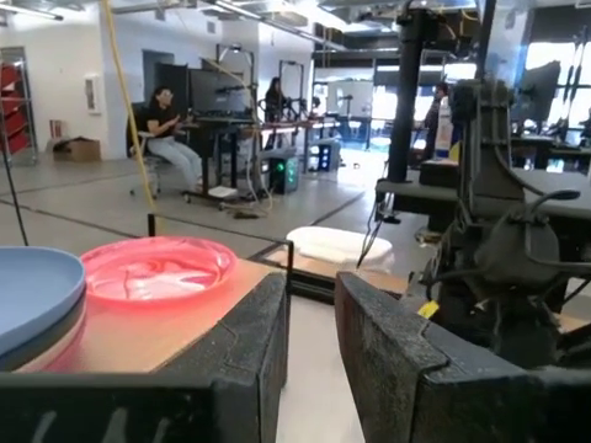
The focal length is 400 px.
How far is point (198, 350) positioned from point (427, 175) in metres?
0.974

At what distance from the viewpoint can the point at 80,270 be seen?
0.874ft

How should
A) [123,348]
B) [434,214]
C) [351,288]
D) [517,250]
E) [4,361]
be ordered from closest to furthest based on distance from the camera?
[351,288]
[4,361]
[123,348]
[517,250]
[434,214]

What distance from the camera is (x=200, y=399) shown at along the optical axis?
0.110 ft

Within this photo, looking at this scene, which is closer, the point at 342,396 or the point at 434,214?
the point at 342,396

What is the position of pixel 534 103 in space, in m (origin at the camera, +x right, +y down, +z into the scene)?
(1.683, -0.829, 2.887)

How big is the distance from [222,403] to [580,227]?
0.940 meters

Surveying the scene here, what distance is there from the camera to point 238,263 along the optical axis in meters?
0.429

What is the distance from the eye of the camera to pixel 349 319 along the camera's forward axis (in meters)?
0.088

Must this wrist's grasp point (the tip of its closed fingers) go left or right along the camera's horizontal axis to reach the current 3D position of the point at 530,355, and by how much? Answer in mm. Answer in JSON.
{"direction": "right", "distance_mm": 225}

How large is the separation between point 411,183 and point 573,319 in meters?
0.438

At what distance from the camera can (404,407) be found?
6.2cm

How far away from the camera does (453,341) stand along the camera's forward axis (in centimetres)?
6.7

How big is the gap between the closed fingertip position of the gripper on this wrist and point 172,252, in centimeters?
36.8

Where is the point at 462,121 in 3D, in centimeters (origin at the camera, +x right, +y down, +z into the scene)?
(22.0, -13.3, 54.0)

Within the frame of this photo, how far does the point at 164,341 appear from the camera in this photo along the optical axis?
0.932ft

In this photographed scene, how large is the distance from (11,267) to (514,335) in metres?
0.465

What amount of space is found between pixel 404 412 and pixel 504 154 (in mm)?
518

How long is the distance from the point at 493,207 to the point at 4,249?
49.8 centimetres

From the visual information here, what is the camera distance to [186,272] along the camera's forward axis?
412 mm

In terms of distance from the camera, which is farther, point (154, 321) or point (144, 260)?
point (144, 260)

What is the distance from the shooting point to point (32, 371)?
0.193 meters

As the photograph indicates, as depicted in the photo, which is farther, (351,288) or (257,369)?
(351,288)

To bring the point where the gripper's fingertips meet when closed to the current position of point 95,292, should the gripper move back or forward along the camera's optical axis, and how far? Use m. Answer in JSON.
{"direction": "forward", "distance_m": 0.241}

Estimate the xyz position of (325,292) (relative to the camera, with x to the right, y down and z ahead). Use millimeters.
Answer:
(50, 120, 681)

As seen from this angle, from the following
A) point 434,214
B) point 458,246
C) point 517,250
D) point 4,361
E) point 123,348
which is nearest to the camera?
point 4,361

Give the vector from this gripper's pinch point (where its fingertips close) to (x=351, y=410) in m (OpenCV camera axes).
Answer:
(0.056, 0.183, 0.319)
